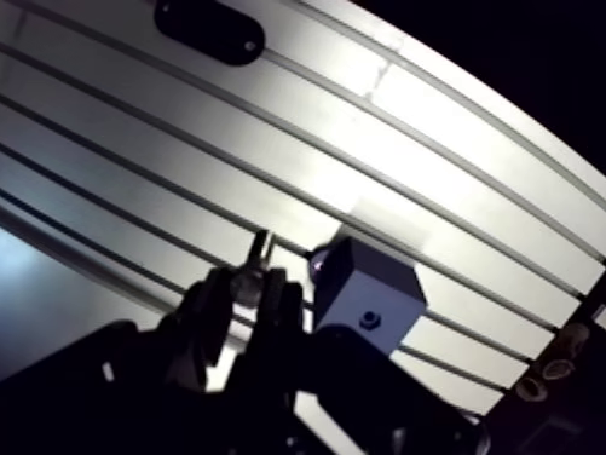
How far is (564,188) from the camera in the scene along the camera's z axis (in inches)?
16.03

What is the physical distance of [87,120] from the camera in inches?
15.84

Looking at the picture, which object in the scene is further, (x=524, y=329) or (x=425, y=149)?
(x=524, y=329)

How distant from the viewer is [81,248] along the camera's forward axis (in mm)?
455

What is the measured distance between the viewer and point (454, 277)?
0.457m

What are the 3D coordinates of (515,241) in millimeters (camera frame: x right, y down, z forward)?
(213, 13, 431)

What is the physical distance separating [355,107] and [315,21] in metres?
0.083

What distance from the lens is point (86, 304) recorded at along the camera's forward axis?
0.464m

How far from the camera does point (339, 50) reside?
37.3cm

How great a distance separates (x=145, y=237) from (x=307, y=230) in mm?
162

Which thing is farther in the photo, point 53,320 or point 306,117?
point 53,320

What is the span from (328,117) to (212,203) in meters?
0.136

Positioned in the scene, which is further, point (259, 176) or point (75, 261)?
point (75, 261)

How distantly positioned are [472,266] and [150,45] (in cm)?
37.3

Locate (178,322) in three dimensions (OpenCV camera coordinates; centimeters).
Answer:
(-3.7, 2.8, 13.3)

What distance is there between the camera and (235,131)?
0.403m

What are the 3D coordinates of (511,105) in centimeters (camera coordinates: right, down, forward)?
(18.8, -11.2, 38.2)

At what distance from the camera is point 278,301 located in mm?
149

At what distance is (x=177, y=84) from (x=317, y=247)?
200 mm

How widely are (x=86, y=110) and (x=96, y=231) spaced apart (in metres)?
0.124

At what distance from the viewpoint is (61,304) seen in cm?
46.7
